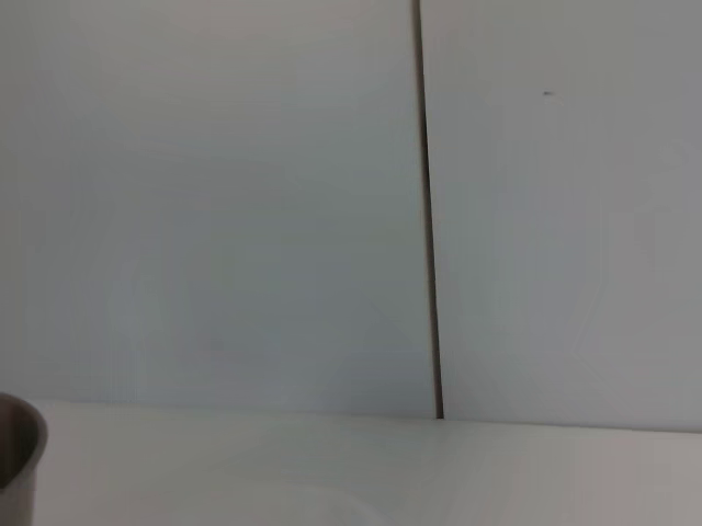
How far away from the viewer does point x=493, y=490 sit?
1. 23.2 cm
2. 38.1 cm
2
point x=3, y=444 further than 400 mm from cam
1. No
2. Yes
1
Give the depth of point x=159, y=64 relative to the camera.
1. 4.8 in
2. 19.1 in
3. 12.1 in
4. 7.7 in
2
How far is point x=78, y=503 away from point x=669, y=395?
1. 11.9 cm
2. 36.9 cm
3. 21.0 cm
2
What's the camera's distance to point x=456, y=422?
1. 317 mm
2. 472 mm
2
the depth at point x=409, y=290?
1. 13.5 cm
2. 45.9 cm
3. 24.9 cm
2
